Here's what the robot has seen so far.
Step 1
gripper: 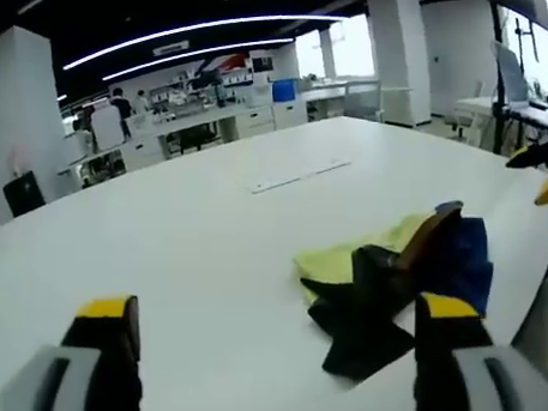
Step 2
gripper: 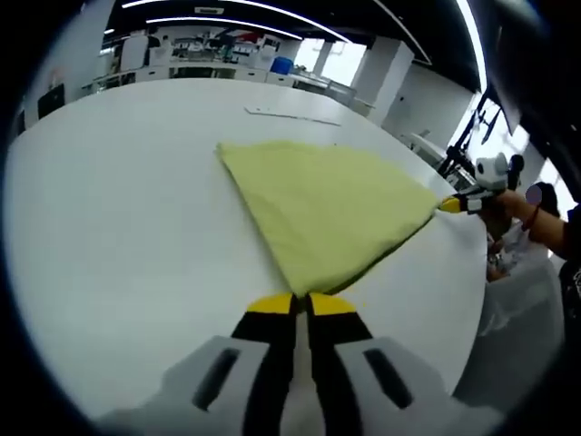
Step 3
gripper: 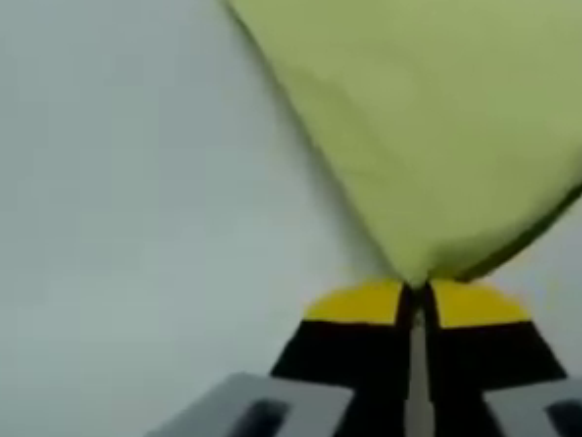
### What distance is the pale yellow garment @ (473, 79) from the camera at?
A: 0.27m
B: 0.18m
B

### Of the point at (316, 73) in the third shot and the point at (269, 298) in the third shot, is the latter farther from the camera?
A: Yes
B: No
B

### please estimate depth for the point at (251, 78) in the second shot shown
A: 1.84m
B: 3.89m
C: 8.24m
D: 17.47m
A

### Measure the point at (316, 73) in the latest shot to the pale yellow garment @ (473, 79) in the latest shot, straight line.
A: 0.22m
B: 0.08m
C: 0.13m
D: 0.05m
B

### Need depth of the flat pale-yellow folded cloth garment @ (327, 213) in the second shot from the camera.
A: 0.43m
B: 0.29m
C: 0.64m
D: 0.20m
D

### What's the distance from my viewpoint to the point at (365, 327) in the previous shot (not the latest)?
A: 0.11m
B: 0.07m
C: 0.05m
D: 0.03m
B

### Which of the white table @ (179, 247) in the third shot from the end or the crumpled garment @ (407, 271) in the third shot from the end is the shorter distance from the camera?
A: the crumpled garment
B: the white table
A

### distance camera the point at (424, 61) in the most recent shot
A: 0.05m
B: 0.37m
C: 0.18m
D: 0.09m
C

